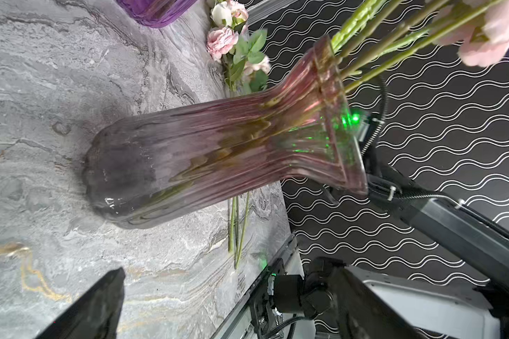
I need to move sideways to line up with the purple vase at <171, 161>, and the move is 44 mm left.
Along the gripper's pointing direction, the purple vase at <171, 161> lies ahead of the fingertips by 86 mm.
